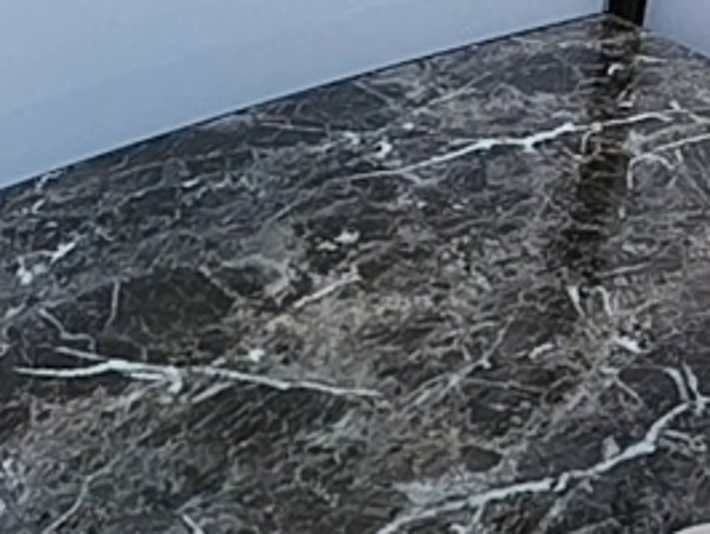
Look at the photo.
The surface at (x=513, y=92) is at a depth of 67.9cm.
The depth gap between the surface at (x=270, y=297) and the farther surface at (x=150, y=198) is 7.5cm.
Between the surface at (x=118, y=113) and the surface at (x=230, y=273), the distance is 19.4cm.
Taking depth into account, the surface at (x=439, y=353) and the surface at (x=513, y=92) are 31.2cm apart.
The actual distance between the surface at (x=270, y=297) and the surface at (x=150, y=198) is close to 12.3cm.
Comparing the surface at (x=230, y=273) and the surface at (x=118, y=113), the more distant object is the surface at (x=118, y=113).
